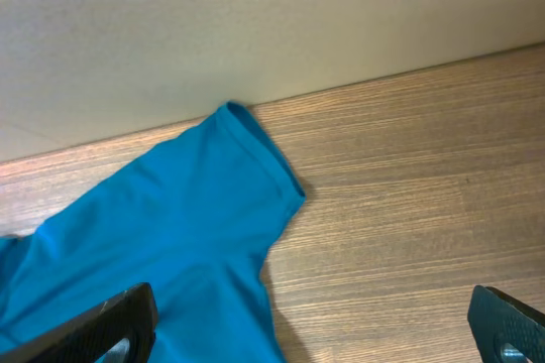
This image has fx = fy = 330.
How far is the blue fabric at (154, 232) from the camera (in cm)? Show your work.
Physical span ~ 29.7 cm
Edges: (34, 232), (281, 232)
Span in pixels = 281 - 34 = 247 px
Depth = focal length * physical span / span in pixels = 330 * 29.7 / 247 = 39.7 cm
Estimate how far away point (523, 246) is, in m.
0.339
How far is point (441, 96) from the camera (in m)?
0.388
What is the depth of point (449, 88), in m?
0.390
